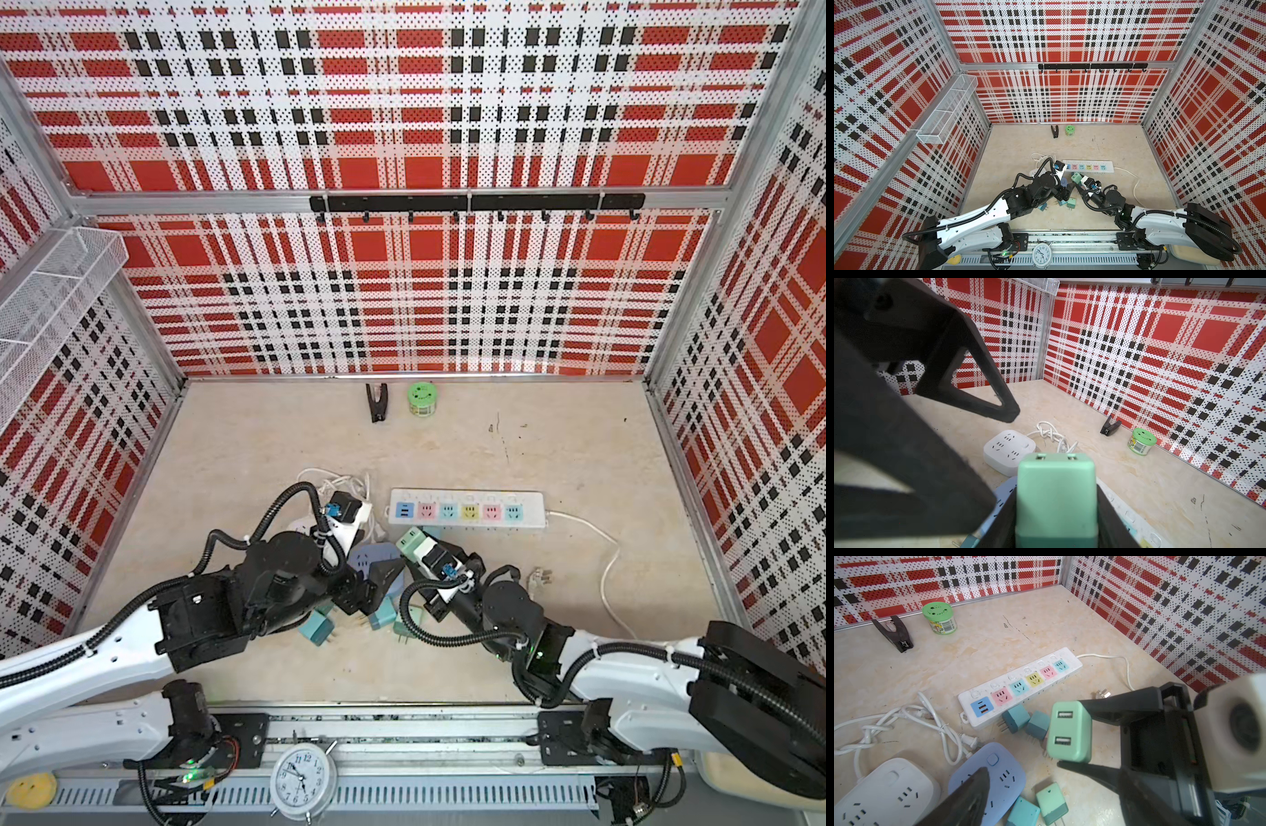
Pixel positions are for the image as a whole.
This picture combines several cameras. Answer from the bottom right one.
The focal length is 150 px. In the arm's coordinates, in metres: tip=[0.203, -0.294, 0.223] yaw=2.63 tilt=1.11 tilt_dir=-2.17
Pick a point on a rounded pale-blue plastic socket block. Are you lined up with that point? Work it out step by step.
Rounded pale-blue plastic socket block: at (997, 773)
Going straight down, the gripper lands at: (1031, 798)
Gap right in the image ≈ -0.059 m
Gap up in the image ≈ 0.031 m
Image right, in the arm's axes = (cos(yaw), sin(yaw)) = (cos(2.63), sin(2.63)) = (-0.872, 0.490)
Image up, in the arm's axes = (-sin(yaw), cos(yaw)) = (-0.490, -0.872)
Move = gap right × image right + gap up × image up = -0.059 × (-0.872, 0.490) + 0.031 × (-0.490, -0.872) = (0.036, -0.056) m
Target = tip + move = (0.203, -0.294) + (0.036, -0.056) = (0.239, -0.350) m
Distance to move = √(0.036² + (-0.056)²) = 0.067 m
Lined up (within 0.02 m)? 0.067 ≥ 0.02, so no
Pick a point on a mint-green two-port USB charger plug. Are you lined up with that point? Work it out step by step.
Mint-green two-port USB charger plug: at (1069, 731)
Going straight down, the gripper lands at: (1031, 798)
Gap right in the image ≈ 0.011 m
Gap up in the image ≈ 0.027 m
Image right, in the arm's axes = (cos(yaw), sin(yaw)) = (cos(2.63), sin(2.63)) = (-0.872, 0.490)
Image up, in the arm's axes = (-sin(yaw), cos(yaw)) = (-0.490, -0.872)
Move = gap right × image right + gap up × image up = 0.011 × (-0.872, 0.490) + 0.027 × (-0.490, -0.872) = (-0.023, -0.018) m
Target = tip + move = (0.203, -0.294) + (-0.023, -0.018) = (0.180, -0.312) m
Distance to move = √((-0.023)² + (-0.018)²) = 0.029 m
Lined up (within 0.02 m)? 0.029 ≥ 0.02, so no
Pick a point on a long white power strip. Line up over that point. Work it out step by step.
Long white power strip: at (1012, 677)
Going straight down, the gripper lands at: (1031, 798)
Gap right in the image ≈ -0.063 m
Gap up in the image ≈ 0.216 m
Image right, in the arm's axes = (cos(yaw), sin(yaw)) = (cos(2.63), sin(2.63)) = (-0.872, 0.490)
Image up, in the arm's axes = (-sin(yaw), cos(yaw)) = (-0.490, -0.872)
Move = gap right × image right + gap up × image up = -0.063 × (-0.872, 0.490) + 0.216 × (-0.490, -0.872) = (-0.051, -0.219) m
Target = tip + move = (0.203, -0.294) + (-0.051, -0.219) = (0.152, -0.513) m
Distance to move = √((-0.051)² + (-0.219)²) = 0.225 m
Lined up before the move (within 0.02 m)? 0.225 ≥ 0.02, so no
